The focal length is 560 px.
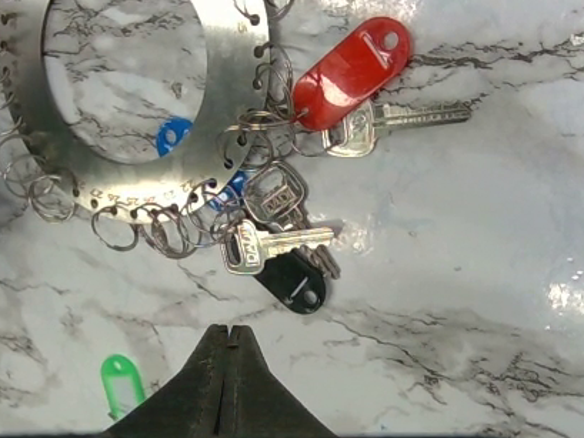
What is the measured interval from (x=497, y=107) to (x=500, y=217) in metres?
0.038

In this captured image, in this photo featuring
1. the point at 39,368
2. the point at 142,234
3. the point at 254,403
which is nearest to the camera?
the point at 254,403

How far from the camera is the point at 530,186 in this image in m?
0.199

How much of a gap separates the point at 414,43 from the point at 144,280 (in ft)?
0.521

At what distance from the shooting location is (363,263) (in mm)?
226

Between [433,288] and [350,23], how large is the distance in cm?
10.3

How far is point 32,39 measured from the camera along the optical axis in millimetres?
255

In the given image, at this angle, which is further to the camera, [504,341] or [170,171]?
[170,171]

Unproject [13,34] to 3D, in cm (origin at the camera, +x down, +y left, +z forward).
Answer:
(-8.6, 13.0, 25.8)

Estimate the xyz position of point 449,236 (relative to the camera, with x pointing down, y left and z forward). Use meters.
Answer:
(0.007, -0.058, 0.212)

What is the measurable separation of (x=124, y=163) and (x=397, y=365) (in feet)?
0.491

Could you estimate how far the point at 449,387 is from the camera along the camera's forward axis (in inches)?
8.91

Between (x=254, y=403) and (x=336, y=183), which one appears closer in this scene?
(x=254, y=403)

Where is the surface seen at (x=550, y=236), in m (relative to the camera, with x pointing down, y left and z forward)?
(0.006, -0.089, 0.200)

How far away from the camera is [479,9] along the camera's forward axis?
0.629 ft

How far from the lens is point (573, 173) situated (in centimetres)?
19.3

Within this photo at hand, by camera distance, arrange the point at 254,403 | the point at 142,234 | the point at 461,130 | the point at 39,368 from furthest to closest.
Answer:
1. the point at 39,368
2. the point at 142,234
3. the point at 461,130
4. the point at 254,403

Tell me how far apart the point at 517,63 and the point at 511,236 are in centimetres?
5.8

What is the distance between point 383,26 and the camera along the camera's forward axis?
201 millimetres

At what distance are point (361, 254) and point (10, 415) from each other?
0.830 ft

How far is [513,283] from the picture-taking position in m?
0.208

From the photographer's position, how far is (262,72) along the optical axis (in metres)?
0.221

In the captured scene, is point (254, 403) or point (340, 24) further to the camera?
point (340, 24)
